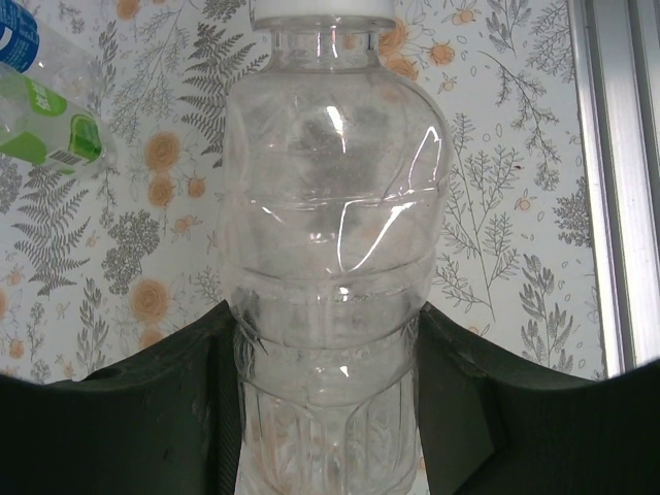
(1) Looking down the gripper's axis, how far ahead of the tips is the metal frame rail at (620, 186)?
A) 12in
B) 6in
Solution: B) 6in
(2) Tell the distance of the fingers tips to the green-label bottle at (51, 129).
A) 21in
B) 13in
Solution: B) 13in
(3) How should I move, left or right, to get my gripper in line with the metal frame rail at (620, 186)?
A) left
B) right
Solution: B) right
